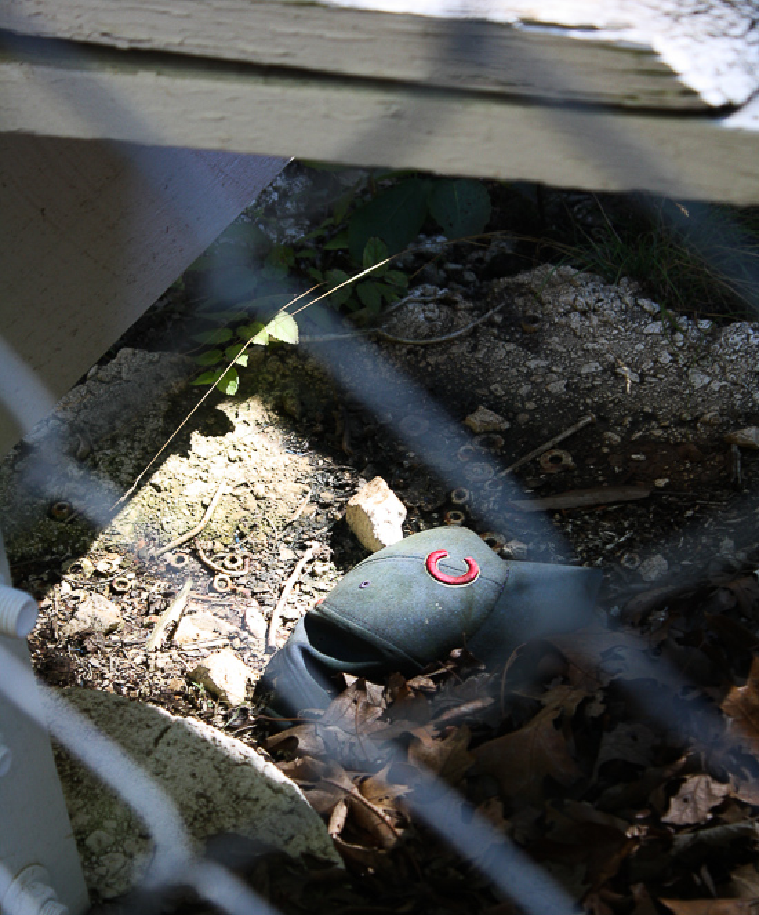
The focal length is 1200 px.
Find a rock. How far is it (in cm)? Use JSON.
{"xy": [185, 784], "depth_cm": 80.0}
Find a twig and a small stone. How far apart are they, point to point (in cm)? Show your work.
Twig: at (583, 498), depth: about 102.2 cm
Small stone: at (376, 515), depth: about 99.6 cm
Gap across the image: about 17.7 cm
Depth gap = 102.2 - 99.6 = 2.6 cm
Straight-line distance = sqrt(gap across the image^2 + depth gap^2) = sqrt(17.7^2 + 2.6^2) = 17.9 cm
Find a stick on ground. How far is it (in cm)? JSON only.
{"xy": [286, 595], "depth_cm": 98.1}
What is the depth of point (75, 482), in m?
1.05
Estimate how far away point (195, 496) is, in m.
1.06
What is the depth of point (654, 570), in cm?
94.2
